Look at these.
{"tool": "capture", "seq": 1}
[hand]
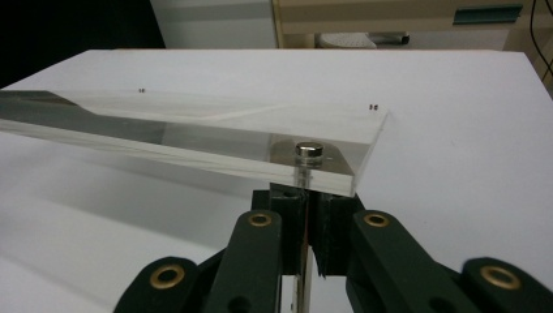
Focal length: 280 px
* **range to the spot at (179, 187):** 0.239 meters
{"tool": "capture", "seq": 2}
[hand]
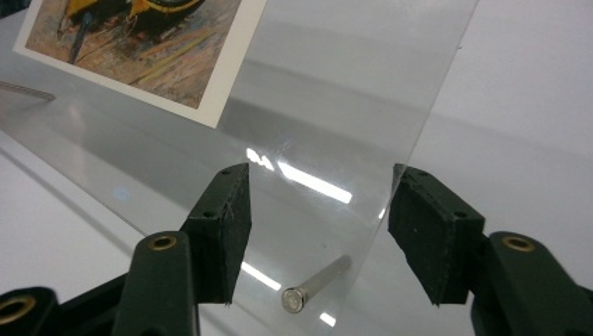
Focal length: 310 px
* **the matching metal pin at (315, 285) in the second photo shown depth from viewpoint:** 0.150 meters
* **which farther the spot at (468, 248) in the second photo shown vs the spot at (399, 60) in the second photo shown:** the spot at (399, 60) in the second photo shown
